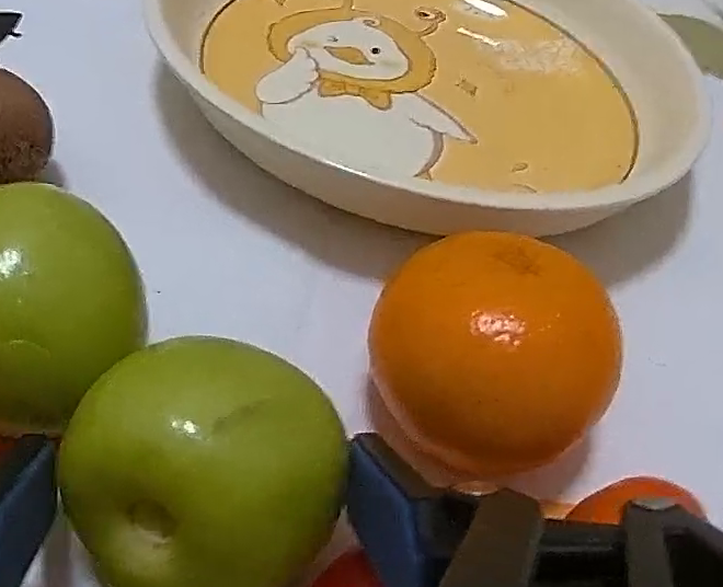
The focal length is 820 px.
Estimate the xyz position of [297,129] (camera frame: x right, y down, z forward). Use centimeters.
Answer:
(-2.0, -5.3, 25.9)

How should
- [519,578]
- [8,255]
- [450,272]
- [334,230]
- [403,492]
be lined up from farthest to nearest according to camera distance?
[334,230], [450,272], [8,255], [403,492], [519,578]

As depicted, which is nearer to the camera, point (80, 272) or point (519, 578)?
point (519, 578)

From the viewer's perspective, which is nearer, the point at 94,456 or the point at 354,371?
the point at 94,456

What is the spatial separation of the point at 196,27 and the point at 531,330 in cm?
17.7

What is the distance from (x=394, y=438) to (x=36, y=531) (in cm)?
9.9

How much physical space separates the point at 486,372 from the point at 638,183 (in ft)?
0.299

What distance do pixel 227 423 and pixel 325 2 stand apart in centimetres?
23.9

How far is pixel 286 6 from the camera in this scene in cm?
31.1

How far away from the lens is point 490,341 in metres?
0.170

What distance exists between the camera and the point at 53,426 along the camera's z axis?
15.8 centimetres

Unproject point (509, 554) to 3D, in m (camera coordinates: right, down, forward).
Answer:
(0.017, 0.029, 0.087)

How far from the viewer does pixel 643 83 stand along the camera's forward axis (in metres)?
0.300

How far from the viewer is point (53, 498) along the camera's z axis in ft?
0.421

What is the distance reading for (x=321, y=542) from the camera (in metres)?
0.133

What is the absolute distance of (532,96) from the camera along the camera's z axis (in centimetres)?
29.8

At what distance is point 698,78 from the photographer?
0.900ft

